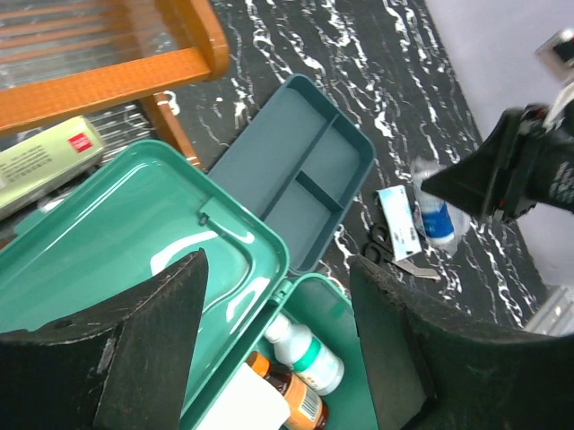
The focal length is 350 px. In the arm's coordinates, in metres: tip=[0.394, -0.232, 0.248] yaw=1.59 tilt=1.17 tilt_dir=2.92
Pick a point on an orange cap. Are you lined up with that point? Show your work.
Orange cap: pixel (257, 362)
Going straight down, the gripper lands at: (165, 283)
Error right in the image ≈ 0.084 m
Error up in the image ≈ -0.073 m
Image right, in the arm's axes = (cos(yaw), sin(yaw)) = (cos(1.59), sin(1.59)) = (-0.019, 1.000)
Image up, in the arm's axes = (-sin(yaw), cos(yaw)) = (-1.000, -0.019)
Move = error right × image right + error up × image up = 0.084 × (-0.019, 1.000) + (-0.073) × (-1.000, -0.019) = (0.071, 0.085) m
New position = tip + move = (0.394, -0.232) + (0.071, 0.085) = (0.465, -0.147) m
Length of the move = √(0.071² + 0.085²) = 0.111 m
Lined up (within 0.02 m)? 0.111 ≥ 0.02, so no
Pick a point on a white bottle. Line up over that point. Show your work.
White bottle: pixel (300, 349)
Going straight down, the gripper lands at: (165, 283)
Error right in the image ≈ 0.127 m
Error up in the image ≈ -0.063 m
Image right, in the arm's axes = (cos(yaw), sin(yaw)) = (cos(1.59), sin(1.59)) = (-0.019, 1.000)
Image up, in the arm's axes = (-sin(yaw), cos(yaw)) = (-1.000, -0.019)
Move = error right × image right + error up × image up = 0.127 × (-0.019, 1.000) + (-0.063) × (-1.000, -0.019) = (0.061, 0.128) m
New position = tip + move = (0.394, -0.232) + (0.061, 0.128) = (0.455, -0.104) m
Length of the move = √(0.061² + 0.128²) = 0.142 m
Lined up before the move (within 0.02 m)? 0.142 ≥ 0.02, so no
